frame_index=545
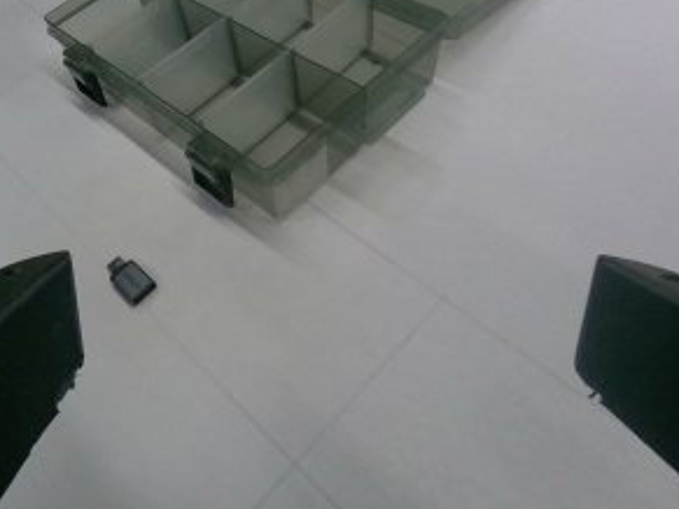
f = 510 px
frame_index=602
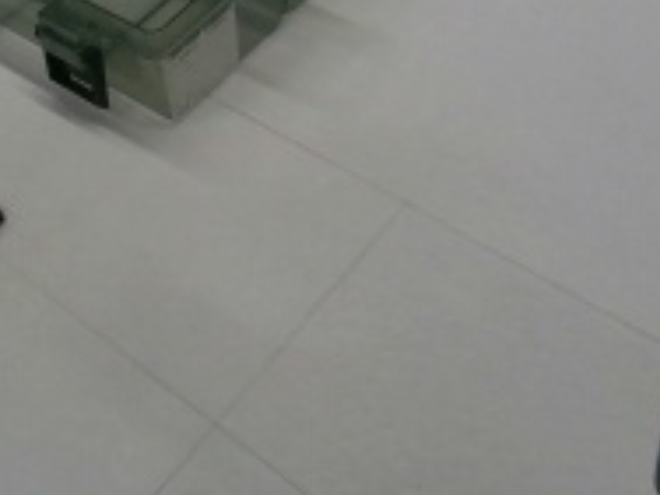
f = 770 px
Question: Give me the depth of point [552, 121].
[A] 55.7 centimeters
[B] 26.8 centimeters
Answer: [B] 26.8 centimeters

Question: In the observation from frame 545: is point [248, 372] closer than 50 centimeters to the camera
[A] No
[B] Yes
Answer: [B] Yes

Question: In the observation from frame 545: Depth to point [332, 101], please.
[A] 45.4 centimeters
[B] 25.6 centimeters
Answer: [B] 25.6 centimeters

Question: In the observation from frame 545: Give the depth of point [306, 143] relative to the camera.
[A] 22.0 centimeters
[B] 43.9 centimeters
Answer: [A] 22.0 centimeters

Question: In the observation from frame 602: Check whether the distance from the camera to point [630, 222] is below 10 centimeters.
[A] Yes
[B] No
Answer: [B] No

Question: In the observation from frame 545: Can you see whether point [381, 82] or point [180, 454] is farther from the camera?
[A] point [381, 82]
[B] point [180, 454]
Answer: [A] point [381, 82]

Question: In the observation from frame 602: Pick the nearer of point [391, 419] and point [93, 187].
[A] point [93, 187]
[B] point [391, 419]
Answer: [B] point [391, 419]

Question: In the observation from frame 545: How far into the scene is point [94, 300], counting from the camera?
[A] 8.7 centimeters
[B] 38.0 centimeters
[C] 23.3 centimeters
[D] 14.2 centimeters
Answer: [C] 23.3 centimeters

